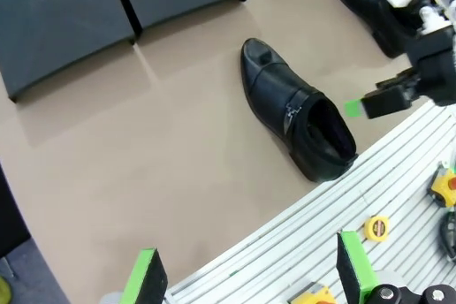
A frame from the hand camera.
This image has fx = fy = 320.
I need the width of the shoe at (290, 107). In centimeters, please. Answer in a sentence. That'd be about 9.8 cm.
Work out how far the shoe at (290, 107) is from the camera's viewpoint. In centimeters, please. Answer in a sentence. The shoe at (290, 107) sits about 47.4 cm away.
